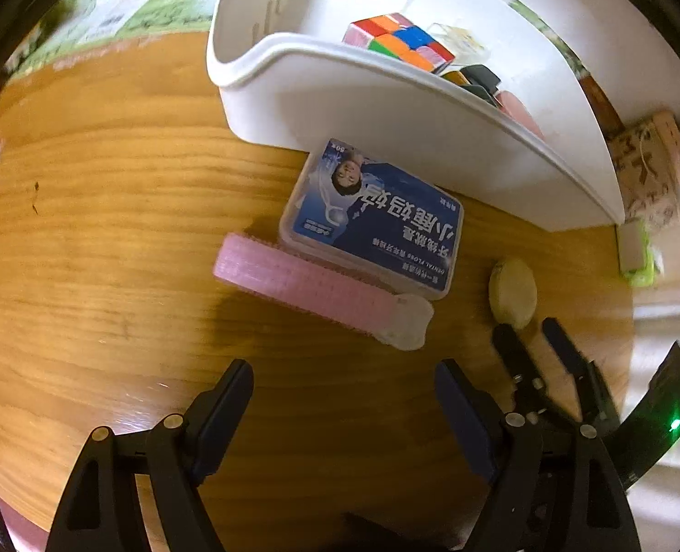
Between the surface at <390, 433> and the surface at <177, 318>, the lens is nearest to the surface at <177, 318>.
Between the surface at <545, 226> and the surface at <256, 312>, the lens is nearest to the surface at <256, 312>.
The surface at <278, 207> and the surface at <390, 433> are 6 inches apart.
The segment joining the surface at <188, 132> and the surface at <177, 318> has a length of 4 inches.
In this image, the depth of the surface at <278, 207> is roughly 6 inches.
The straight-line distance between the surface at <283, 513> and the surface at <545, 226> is 12 inches.
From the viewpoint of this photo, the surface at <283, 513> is 5 inches away.
